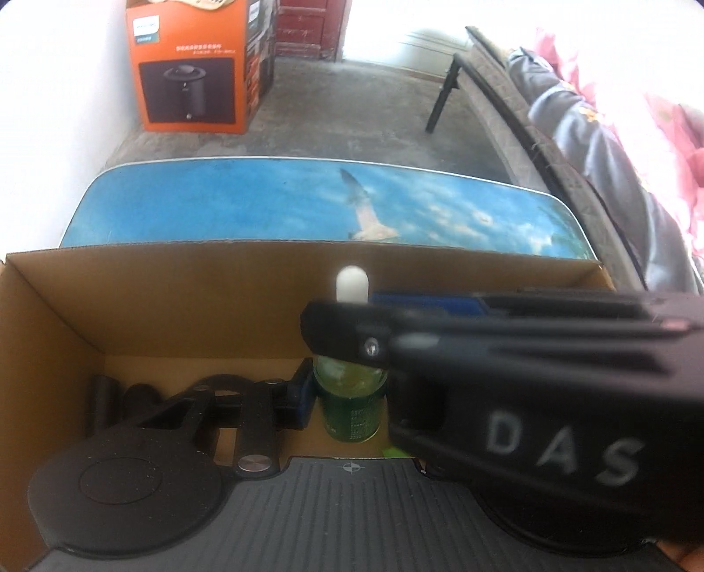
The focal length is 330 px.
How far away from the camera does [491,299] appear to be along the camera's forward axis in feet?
0.349

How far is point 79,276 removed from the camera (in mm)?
105

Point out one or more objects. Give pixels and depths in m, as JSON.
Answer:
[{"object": "small dropper bottle", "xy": [349, 411], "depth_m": 0.133}, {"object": "open cardboard box", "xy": [175, 299], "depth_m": 0.129}, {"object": "orange appliance carton", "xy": [193, 66], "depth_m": 0.755}, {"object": "white rubber bulb", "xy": [352, 286], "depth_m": 0.111}, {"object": "dark bench", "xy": [505, 88], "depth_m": 0.667}]

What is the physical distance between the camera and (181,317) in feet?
0.465

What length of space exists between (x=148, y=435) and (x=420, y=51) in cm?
192.4

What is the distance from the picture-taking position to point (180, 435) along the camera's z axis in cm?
6.6

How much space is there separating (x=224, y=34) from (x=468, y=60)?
785mm

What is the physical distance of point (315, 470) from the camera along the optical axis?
0.060m

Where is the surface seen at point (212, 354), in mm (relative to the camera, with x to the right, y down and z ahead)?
(-84, 38, 181)

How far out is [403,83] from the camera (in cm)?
142.9

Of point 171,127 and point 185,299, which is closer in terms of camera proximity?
point 185,299

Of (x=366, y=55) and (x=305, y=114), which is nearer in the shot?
(x=305, y=114)

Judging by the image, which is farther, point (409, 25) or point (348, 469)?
point (409, 25)

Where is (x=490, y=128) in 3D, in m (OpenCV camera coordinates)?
(0.382, -0.454, 0.794)

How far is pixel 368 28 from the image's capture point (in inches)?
51.09

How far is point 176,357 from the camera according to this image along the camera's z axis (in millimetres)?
180

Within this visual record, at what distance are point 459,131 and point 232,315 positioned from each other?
1408mm

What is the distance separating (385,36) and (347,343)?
182.7 centimetres
